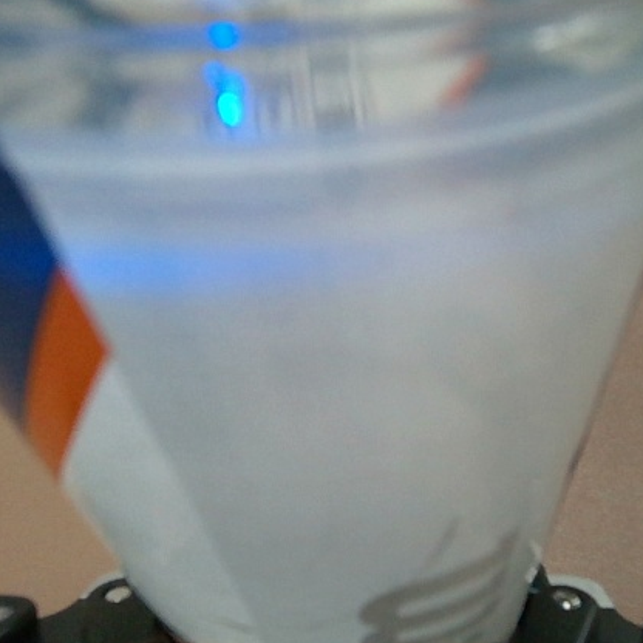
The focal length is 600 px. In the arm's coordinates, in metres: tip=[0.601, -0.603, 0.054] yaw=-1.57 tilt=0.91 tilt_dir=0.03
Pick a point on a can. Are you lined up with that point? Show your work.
Can: at (347, 373)
Going straight down, the gripper lands at: (359, 559)
Error right in the picture ≈ 0.001 m
Error up in the picture ≈ 0.027 m
Picture right, in the arm's axes = (cos(yaw), sin(yaw)) = (cos(-1.57), sin(-1.57)) = (0.001, -1.000)
Picture up, in the arm's axes = (-sin(yaw), cos(yaw)) = (1.000, 0.001)
Move = error right * picture right + error up * picture up = 0.001 * (0.001, -1.000) + 0.027 * (1.000, 0.001) = (0.027, -0.001) m
Target = tip + move = (0.601, -0.603) + (0.027, -0.001) = (0.628, -0.604) m
Length of the move = sqrt(0.027^2 + (-0.001)^2) = 0.027 m
Lined up (within 0.02 m)? 0.027 >= 0.02, so no
